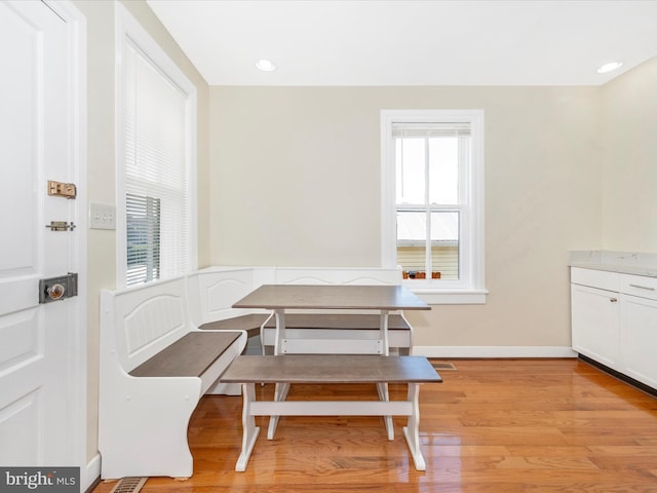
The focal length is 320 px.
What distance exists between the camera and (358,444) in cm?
187

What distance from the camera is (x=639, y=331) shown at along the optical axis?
2.44m

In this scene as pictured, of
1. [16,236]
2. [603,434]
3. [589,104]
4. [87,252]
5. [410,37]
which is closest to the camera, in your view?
[16,236]

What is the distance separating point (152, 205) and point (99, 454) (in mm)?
1483

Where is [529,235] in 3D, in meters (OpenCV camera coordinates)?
(1.96, -0.11, 3.14)

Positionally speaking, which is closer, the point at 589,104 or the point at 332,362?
the point at 332,362

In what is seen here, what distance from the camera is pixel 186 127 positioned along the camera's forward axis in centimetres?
274

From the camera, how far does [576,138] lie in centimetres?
312

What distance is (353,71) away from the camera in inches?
113

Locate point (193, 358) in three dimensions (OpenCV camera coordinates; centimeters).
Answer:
(-79, 66, 188)

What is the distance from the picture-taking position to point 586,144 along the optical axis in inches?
123

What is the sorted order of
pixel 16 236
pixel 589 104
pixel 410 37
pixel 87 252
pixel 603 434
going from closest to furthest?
pixel 16 236
pixel 87 252
pixel 603 434
pixel 410 37
pixel 589 104

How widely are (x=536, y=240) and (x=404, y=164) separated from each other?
1.48 metres

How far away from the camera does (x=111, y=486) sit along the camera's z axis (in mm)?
1581

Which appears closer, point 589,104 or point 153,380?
point 153,380

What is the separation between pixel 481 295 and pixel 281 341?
2.04m

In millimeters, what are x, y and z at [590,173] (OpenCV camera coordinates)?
(2553, -715, 3131)

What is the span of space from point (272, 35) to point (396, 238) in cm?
205

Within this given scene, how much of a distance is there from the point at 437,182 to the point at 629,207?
5.48 feet

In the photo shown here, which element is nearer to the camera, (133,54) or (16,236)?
(16,236)

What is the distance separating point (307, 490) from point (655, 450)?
1972mm

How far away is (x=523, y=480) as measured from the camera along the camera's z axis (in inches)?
63.2

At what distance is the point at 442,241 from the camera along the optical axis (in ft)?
10.9
